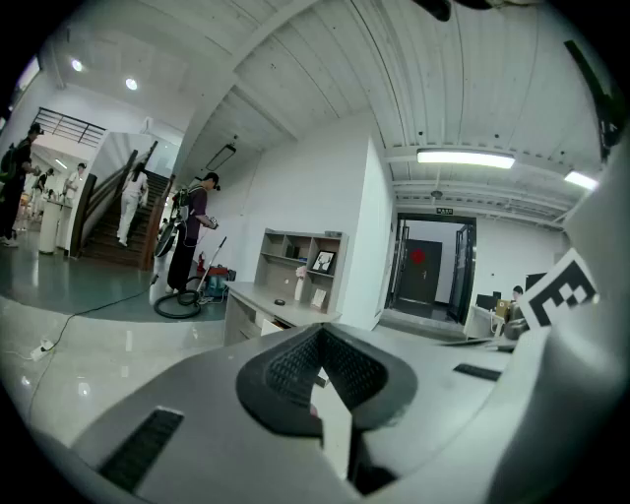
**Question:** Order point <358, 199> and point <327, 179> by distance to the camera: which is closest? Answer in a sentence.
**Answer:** Pretty sure it's point <358, 199>.

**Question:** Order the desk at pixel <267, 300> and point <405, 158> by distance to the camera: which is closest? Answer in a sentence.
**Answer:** Pretty sure it's the desk at pixel <267, 300>.

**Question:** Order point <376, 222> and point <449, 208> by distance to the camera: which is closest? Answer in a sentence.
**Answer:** Pretty sure it's point <376, 222>.

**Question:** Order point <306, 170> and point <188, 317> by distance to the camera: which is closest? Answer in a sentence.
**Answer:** Pretty sure it's point <188, 317>.

